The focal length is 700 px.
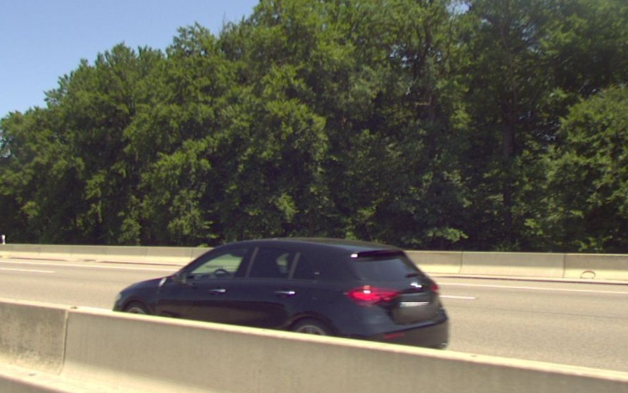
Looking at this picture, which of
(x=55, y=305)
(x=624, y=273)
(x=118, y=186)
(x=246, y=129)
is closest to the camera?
(x=55, y=305)

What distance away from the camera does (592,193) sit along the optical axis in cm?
3979

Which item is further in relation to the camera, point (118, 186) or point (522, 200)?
point (118, 186)

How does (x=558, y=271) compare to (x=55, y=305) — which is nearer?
(x=55, y=305)

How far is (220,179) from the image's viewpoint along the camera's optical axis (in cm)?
6361

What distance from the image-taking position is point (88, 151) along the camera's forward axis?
251ft

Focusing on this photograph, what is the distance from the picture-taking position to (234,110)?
2138 inches

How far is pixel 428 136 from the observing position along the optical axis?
55.2m

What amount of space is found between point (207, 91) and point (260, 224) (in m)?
17.2

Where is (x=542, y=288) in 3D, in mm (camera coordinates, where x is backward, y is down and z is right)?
(-19876, 2477, 6282)

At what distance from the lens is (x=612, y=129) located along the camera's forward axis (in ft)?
131

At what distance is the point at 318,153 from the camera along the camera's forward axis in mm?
53017

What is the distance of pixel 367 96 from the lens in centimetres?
5051

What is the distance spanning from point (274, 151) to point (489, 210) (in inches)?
846

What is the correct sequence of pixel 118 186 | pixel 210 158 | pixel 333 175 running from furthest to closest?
pixel 118 186 → pixel 210 158 → pixel 333 175

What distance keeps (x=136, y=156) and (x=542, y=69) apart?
137 ft

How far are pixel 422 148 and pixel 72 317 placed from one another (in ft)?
143

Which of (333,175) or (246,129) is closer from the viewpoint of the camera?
(246,129)

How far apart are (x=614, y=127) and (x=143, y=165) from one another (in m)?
38.9

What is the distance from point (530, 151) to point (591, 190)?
2775cm

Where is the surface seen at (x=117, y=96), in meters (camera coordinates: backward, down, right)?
(-72.89, -10.28, -20.74)

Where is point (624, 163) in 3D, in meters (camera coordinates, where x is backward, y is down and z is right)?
(-39.10, -1.73, 16.59)

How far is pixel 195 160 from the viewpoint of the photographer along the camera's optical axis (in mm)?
58054
